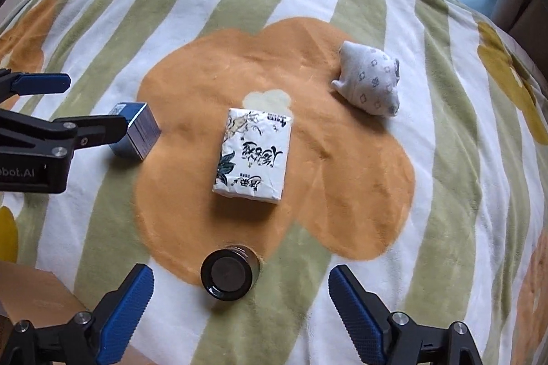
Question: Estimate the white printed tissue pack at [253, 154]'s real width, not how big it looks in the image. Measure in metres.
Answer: 0.046 metres.

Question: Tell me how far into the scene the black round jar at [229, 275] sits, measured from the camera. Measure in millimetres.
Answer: 148 millimetres.

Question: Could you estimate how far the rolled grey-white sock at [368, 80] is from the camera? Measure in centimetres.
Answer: 16.5 centimetres.

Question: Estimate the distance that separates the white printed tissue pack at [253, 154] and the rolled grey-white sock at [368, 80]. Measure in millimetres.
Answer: 124 millimetres.

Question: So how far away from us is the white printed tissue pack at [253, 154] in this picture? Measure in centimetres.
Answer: 16.5 centimetres.

